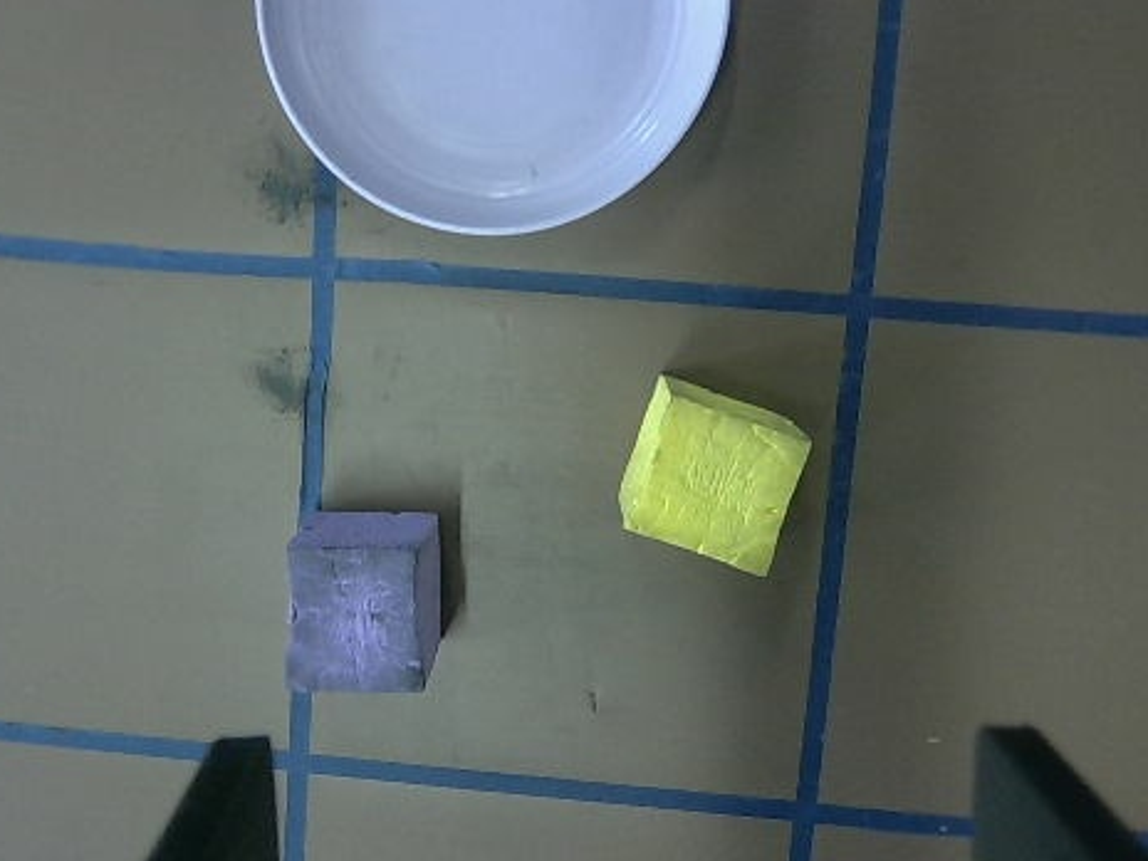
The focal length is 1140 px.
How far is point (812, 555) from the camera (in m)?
0.52
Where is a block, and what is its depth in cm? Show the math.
Pixel: (362, 567)
Endpoints: (363, 513), (363, 691)
Apparent size = 691 - 513 = 178 px
Physical size ~ 7.8 cm
Depth = focal length * physical size / apparent size = 1140 * 7.8 / 178 = 50.0 cm
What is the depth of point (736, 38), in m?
0.50
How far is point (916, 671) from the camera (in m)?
0.52
